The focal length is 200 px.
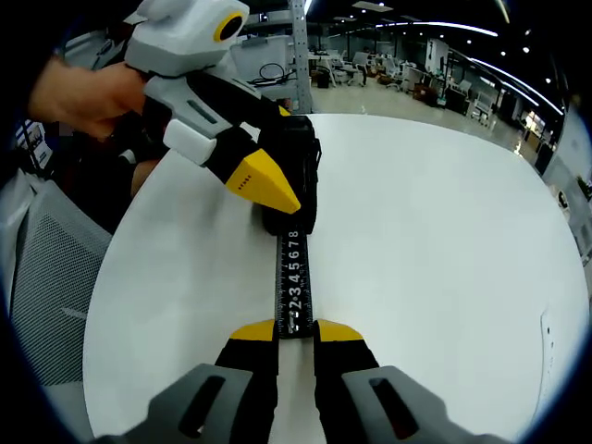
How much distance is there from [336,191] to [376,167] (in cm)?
7.4

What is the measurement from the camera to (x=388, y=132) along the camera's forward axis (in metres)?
0.296

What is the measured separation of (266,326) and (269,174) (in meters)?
0.085

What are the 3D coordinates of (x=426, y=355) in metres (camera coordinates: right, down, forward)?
(0.095, 0.096, 0.100)

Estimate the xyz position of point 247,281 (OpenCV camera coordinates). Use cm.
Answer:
(-4.2, 4.3, 14.9)

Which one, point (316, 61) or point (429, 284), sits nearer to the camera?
point (429, 284)

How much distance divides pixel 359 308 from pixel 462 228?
0.155 metres

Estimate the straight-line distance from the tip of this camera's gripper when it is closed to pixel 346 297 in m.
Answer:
0.034

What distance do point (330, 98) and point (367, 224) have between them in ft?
11.210

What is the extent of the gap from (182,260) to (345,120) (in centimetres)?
34.8

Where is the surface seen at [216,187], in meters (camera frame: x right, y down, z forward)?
(-0.103, -0.050, 0.224)

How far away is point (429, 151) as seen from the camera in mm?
259

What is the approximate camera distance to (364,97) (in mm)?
2848

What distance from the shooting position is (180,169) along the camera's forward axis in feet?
0.869

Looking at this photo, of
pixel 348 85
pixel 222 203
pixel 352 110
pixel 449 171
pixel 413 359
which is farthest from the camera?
pixel 348 85

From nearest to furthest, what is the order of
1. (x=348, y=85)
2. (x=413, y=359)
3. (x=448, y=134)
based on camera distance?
1. (x=413, y=359)
2. (x=448, y=134)
3. (x=348, y=85)

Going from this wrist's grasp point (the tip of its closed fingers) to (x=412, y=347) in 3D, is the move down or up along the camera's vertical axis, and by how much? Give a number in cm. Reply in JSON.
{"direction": "down", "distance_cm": 2.6}

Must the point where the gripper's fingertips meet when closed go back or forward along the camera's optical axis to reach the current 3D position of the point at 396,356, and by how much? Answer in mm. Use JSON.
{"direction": "back", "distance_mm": 21}

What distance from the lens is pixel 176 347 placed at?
0.113 meters

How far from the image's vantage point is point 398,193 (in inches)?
7.84

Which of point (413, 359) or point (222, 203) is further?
point (222, 203)

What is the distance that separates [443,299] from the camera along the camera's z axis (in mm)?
124

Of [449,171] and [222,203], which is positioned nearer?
[222,203]

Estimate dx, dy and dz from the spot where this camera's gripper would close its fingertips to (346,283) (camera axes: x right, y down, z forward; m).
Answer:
(0.032, -0.019, 0.018)

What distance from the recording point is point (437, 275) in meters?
0.138

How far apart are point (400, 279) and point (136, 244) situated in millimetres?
285

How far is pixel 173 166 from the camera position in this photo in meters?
0.275
